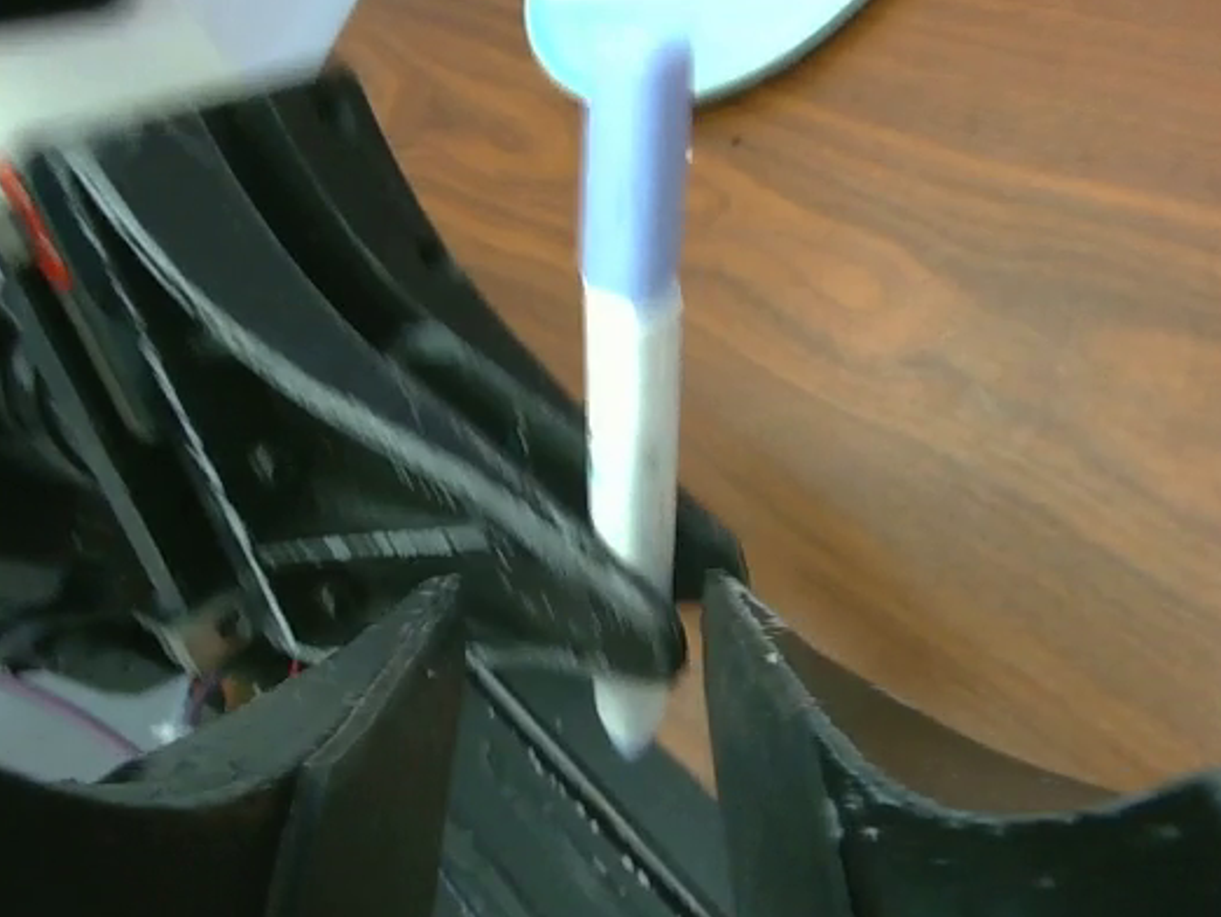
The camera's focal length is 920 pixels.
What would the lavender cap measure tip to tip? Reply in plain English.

Probably 1.2 inches.

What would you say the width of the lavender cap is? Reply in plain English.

0.5 inches

